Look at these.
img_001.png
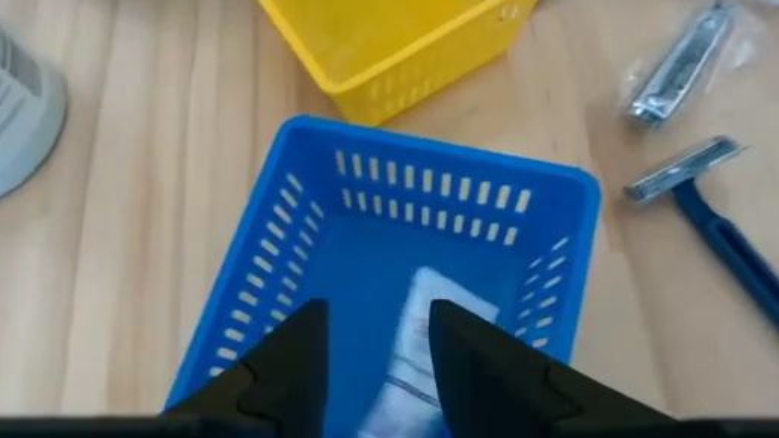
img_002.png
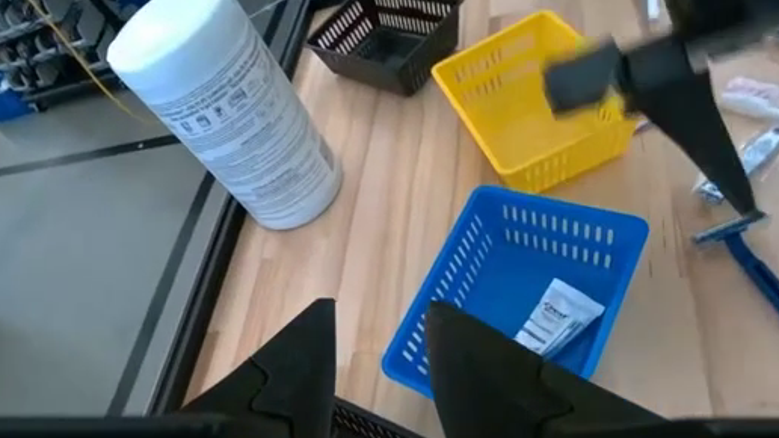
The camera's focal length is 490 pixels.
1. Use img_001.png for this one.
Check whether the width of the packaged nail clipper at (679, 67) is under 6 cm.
yes
